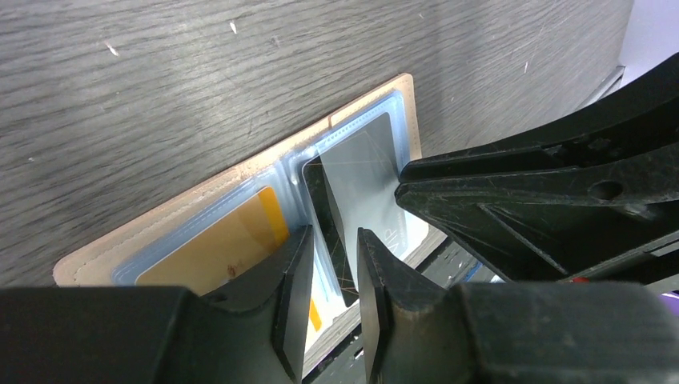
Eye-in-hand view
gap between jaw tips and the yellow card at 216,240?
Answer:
The yellow card at 216,240 is 4.9cm away.
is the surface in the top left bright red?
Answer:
no, it's a greyish wood-grain surface.
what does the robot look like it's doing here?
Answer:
it seems to be handling a flat item in a shallow tray.
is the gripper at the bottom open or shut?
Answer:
slightly open
